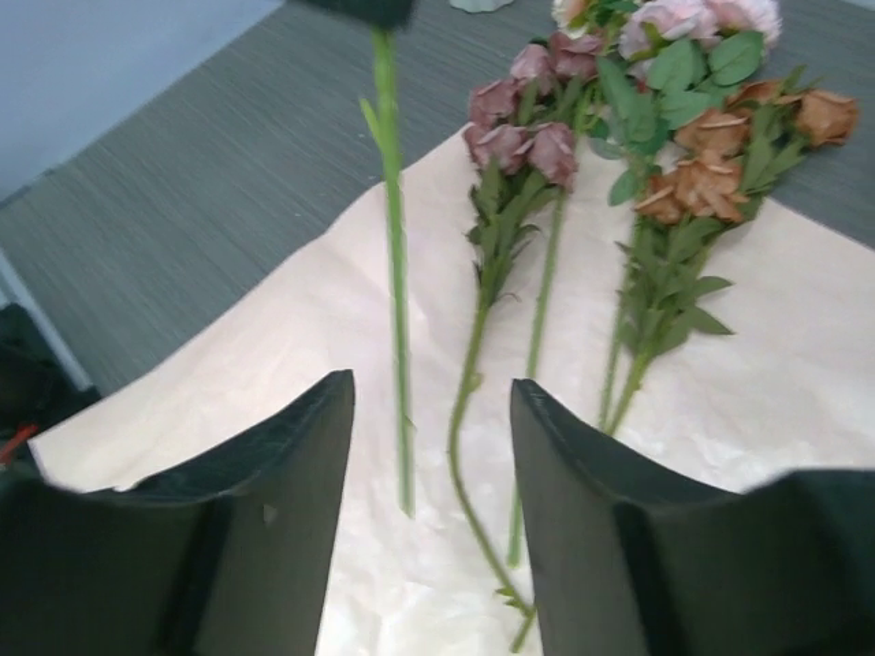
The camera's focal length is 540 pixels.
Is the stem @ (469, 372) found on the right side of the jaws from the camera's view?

yes

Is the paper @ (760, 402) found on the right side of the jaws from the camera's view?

yes

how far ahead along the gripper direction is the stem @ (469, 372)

It's 13.3 centimetres.

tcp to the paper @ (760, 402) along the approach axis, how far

Looks like 9.6 centimetres.

